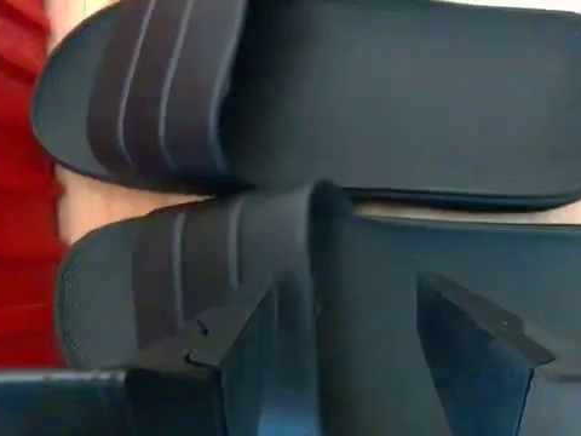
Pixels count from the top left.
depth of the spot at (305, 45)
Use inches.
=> Close to 6.8 inches.
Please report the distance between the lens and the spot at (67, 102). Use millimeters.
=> Roughly 199 millimeters.
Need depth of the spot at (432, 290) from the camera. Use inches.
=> I'd estimate 3.5 inches.
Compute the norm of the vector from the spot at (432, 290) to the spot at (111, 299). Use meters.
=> They're about 0.144 meters apart.
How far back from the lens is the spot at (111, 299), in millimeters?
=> I'd estimate 178 millimeters.
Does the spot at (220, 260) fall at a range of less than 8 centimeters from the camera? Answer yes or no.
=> no
